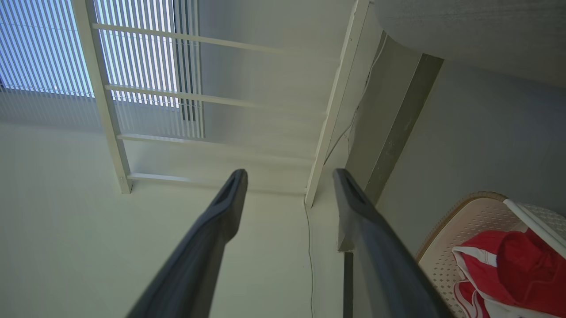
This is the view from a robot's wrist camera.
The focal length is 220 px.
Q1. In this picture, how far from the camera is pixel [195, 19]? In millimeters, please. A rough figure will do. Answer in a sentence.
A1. Measured from the camera, pixel [195, 19] is 702 millimeters away.

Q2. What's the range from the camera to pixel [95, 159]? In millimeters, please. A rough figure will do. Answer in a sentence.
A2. Judging by eye, pixel [95, 159] is 1001 millimeters from the camera.

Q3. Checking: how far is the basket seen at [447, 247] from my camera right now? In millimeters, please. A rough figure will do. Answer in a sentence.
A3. The basket seen at [447, 247] has a depth from the camera of 400 millimeters.

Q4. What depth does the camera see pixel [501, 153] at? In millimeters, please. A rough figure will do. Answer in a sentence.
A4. From where the picture was taken, pixel [501, 153] is about 415 millimeters away.

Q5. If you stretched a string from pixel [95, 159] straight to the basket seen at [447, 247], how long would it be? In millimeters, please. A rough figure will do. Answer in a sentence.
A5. The estimated distance from the basket seen at [447, 247] to pixel [95, 159] is 1349 millimeters.

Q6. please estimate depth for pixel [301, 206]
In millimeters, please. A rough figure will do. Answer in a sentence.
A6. Relative to the camera, pixel [301, 206] sits at a depth of 1036 millimeters.

